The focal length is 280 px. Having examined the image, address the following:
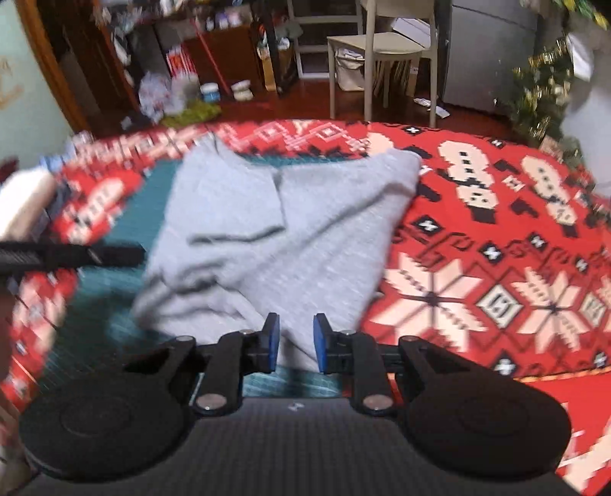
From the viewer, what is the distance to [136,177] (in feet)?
1.224

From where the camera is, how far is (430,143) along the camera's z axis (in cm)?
32.6

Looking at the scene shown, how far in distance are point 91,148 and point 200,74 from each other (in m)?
1.466

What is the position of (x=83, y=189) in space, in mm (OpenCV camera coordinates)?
(-373, -110, 392)

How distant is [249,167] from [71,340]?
11.13 inches

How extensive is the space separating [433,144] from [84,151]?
0.693 m

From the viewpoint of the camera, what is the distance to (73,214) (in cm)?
35.5

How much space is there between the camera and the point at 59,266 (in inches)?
5.00

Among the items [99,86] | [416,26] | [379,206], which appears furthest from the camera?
[99,86]

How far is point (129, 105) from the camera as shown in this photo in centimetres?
180.5

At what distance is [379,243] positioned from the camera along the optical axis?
23.2cm

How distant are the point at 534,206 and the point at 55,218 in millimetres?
692

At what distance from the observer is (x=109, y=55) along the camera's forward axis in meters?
1.443

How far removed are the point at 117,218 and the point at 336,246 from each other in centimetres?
28.6

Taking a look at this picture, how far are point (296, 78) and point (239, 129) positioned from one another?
1.563 m

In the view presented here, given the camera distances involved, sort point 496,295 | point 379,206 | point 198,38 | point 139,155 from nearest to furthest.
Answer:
point 496,295 < point 379,206 < point 139,155 < point 198,38

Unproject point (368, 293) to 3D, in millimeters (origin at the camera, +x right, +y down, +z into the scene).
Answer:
(56, 32, 211)

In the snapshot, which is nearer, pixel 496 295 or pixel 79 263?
pixel 79 263

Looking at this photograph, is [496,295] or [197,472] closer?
[197,472]

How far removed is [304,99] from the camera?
57.39 inches

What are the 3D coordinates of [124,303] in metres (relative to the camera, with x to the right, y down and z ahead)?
(-0.170, 0.052, 0.243)

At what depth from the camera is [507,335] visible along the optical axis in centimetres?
17.6

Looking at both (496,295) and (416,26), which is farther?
(416,26)
